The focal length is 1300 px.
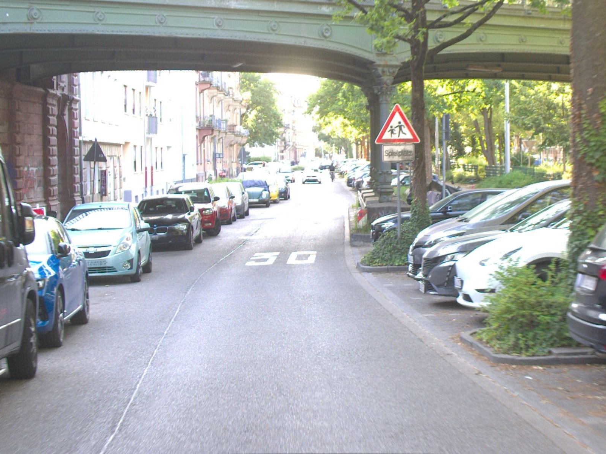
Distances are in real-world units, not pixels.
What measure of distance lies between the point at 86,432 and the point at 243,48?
27988 mm

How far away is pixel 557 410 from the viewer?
9308 mm

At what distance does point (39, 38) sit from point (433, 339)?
70.4ft

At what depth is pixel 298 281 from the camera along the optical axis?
22549 mm

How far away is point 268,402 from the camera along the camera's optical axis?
389 inches

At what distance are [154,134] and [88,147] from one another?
22.8 metres

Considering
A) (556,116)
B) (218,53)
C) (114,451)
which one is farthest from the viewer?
(556,116)

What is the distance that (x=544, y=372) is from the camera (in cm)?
1105

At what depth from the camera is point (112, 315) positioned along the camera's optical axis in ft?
58.5

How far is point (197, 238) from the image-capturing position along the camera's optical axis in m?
33.8

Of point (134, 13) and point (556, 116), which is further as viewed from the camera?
point (556, 116)

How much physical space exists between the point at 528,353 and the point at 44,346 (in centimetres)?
444

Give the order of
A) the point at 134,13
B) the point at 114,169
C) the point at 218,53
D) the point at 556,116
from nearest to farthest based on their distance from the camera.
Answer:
the point at 134,13 < the point at 218,53 < the point at 114,169 < the point at 556,116

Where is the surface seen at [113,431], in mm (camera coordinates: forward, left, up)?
(8719, 1267, -1365)

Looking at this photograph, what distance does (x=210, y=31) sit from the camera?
3165 centimetres

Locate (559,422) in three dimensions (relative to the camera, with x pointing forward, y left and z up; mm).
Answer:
(8811, -1744, -1324)

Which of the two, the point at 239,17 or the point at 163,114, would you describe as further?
the point at 163,114

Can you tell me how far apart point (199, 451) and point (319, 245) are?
24704 millimetres

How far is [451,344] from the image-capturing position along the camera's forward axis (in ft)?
43.8

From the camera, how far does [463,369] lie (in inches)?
449

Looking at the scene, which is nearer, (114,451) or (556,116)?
(114,451)

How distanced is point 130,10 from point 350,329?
56.6 ft

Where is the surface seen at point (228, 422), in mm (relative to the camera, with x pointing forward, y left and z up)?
(9116, 522, -1364)
